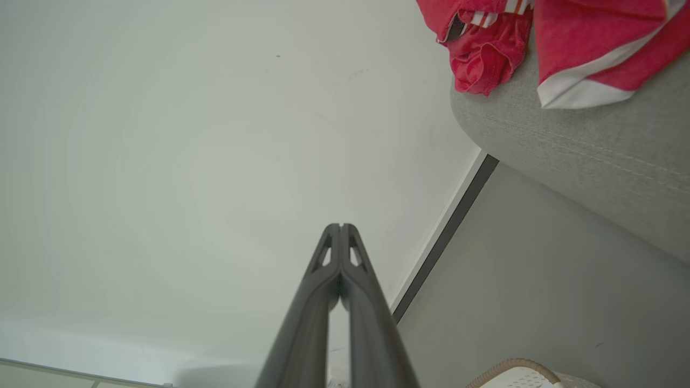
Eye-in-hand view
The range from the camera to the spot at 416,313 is 88.7 cm.
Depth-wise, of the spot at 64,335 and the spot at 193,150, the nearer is the spot at 193,150.
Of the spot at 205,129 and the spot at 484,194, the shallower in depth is the spot at 205,129.
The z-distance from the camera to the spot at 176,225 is 69.4 cm.
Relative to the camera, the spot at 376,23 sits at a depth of 51.9 cm.
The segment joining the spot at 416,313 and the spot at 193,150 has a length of 82.4 cm.
